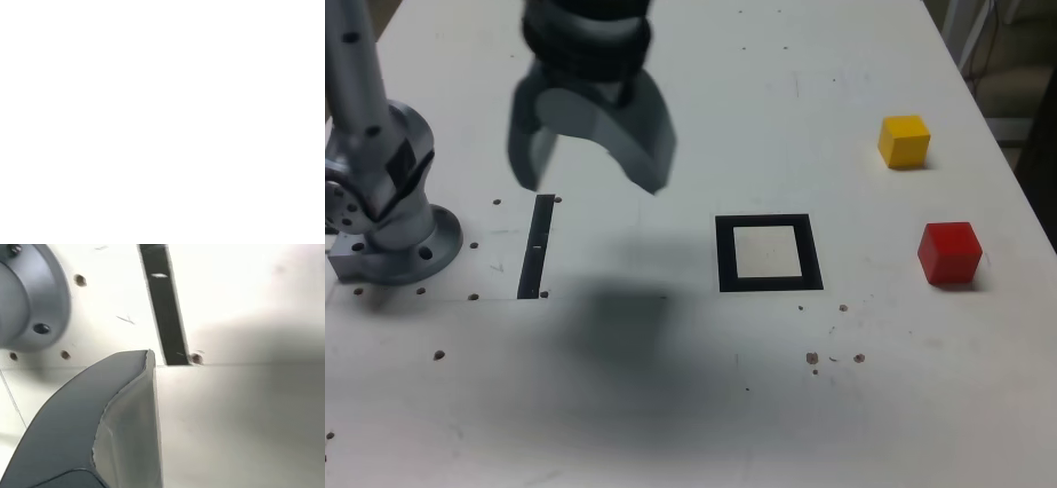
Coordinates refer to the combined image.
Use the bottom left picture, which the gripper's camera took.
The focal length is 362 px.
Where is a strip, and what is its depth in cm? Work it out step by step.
Location: (155, 268)
Opposite edges: (144, 267), (169, 262)
Size in the image = √((169 - 144)² + (267 - 262)²) = 25 px
True size ≈ 1.7 cm
Distance = focal length · true size / size in the image = 362 · 1.7 / 25 = 24.6 cm
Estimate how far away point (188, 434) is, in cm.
30.6
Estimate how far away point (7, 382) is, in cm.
35.2
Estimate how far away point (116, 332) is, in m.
0.279
